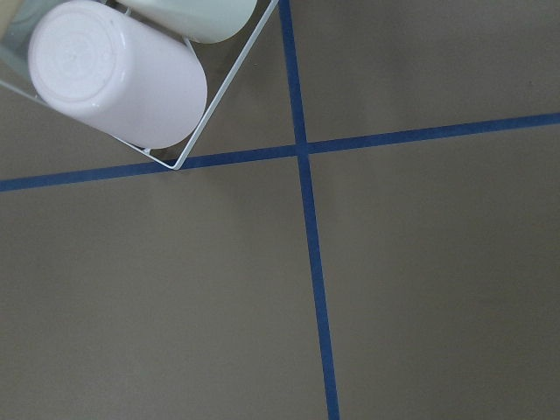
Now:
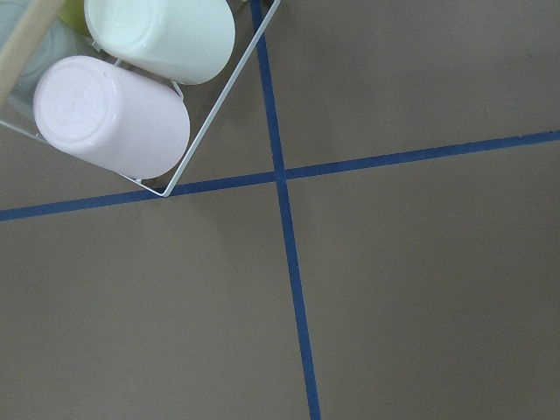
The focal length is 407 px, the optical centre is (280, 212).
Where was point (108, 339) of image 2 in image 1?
[113, 321]
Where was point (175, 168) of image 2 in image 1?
[187, 139]
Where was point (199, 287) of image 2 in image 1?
[212, 268]
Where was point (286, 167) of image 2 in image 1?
[309, 140]
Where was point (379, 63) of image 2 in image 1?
[415, 26]
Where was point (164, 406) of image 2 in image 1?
[172, 392]
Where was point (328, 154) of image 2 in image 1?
[355, 127]
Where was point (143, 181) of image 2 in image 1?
[151, 151]
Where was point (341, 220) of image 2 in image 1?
[367, 199]
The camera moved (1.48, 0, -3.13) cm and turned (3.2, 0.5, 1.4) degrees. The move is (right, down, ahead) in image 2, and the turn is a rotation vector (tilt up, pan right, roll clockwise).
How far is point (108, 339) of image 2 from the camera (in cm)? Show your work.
In image 1: (113, 321)
Lens distortion: small
With the camera's turn undone = (113, 321) rotated by (-3.2, -0.5, -1.4) degrees = (109, 350)
Parallax in y = 350 - 339 = 11 px
Pixels from centre = 350 - 212 = 138 px
Depth = (focal length × move down - pixels from centre × move ahead) / parallax = (407 × 0 - 138 × (-3.13)) / 11 = (0 - (-431.94)) / 11 = 431.94 / 11 = 39.3 cm
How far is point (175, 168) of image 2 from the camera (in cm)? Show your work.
In image 1: (187, 139)
Lens distortion: small
With the camera's turn undone = (187, 139) rotated by (-3.2, -0.5, -1.4) degrees = (183, 164)
Parallax in x = 183 - 175 = 8 px, too small to triangulate
Estimated depth ≈ 39.0 cm
